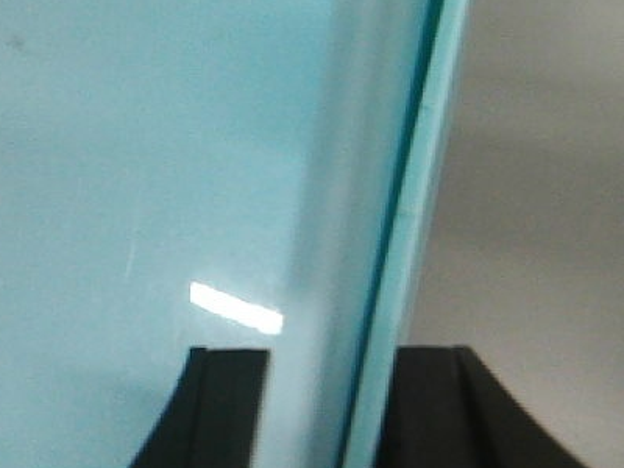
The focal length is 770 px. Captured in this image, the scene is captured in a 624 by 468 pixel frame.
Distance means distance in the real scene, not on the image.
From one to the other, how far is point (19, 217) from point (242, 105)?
0.070 meters

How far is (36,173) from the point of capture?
0.706 ft

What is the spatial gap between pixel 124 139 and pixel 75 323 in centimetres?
5.4

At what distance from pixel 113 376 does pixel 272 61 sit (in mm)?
98

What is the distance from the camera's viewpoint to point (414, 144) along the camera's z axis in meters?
0.121

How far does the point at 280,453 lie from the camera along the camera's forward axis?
7.21 inches

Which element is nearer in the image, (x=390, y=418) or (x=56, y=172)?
(x=390, y=418)

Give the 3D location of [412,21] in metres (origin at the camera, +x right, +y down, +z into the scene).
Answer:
(0.017, -0.035, 0.125)

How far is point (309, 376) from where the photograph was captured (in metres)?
0.101

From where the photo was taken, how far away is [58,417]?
223 mm

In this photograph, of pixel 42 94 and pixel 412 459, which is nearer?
pixel 412 459

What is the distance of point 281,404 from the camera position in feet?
0.601

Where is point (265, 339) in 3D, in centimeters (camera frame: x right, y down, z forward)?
(-1.2, 2.8, 20.9)

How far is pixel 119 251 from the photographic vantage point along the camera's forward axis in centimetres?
21.6

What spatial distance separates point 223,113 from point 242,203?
25 millimetres

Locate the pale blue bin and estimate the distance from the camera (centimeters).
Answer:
(63, 153), 21.4 centimeters

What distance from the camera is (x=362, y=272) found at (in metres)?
0.113

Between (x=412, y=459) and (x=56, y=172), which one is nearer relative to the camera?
(x=412, y=459)
